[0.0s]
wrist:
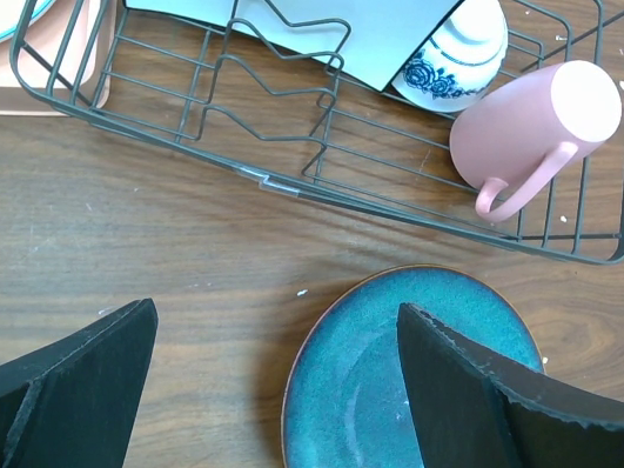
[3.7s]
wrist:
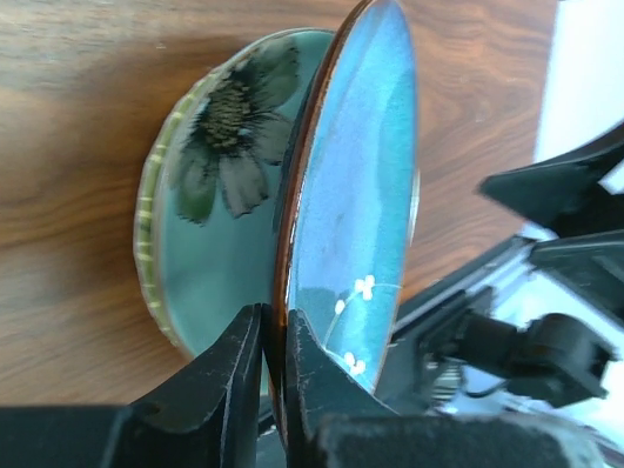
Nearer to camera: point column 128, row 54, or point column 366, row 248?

Point column 128, row 54.

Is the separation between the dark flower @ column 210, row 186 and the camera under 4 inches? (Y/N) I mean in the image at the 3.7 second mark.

N.

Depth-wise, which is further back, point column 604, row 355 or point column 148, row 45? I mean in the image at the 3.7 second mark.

Point column 604, row 355.

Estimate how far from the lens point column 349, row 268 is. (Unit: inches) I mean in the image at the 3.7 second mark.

10.5 inches.

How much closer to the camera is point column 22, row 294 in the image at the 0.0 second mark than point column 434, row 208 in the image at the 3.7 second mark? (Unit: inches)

5.7 inches.

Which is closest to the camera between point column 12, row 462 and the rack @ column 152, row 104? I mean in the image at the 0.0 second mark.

Point column 12, row 462.

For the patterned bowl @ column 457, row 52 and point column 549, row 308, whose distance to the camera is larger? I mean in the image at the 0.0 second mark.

Point column 549, row 308.

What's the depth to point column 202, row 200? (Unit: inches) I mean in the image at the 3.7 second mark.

8.3 inches.

